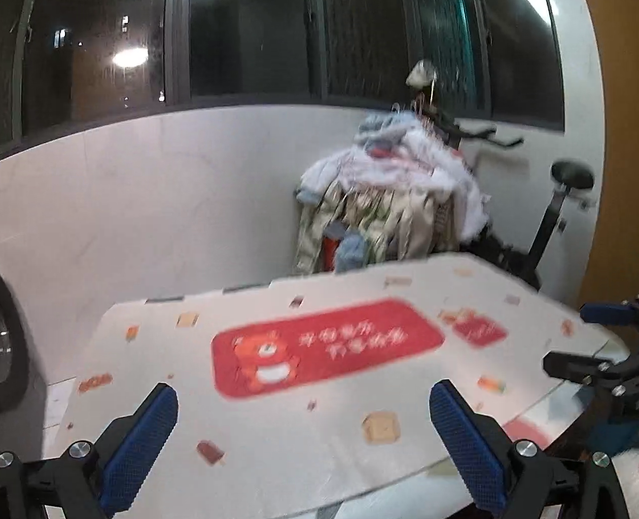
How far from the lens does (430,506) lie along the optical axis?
22.8 cm

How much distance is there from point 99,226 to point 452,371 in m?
1.197

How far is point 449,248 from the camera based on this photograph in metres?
1.122

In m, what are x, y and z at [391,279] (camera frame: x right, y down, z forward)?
(0.169, 0.045, 0.716)

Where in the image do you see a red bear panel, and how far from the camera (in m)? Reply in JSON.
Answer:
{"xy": [329, 345], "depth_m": 0.486}

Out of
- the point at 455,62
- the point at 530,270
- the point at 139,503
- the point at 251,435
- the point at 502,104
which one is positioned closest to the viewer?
the point at 139,503

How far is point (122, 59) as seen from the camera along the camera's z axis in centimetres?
93.1

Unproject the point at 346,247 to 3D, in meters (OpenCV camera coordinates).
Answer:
(0.099, -0.045, 1.141)

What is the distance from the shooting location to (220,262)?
1301 mm

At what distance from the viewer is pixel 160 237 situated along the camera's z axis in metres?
1.121

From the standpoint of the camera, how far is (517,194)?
135.6 cm

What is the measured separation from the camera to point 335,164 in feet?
4.333

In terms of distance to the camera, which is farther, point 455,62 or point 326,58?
point 455,62

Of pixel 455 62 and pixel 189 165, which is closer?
pixel 189 165

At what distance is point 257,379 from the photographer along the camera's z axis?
0.411 meters

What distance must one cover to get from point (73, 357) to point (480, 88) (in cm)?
257.2

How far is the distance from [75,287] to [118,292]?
0.632 feet

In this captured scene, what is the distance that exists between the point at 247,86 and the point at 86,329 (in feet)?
4.302
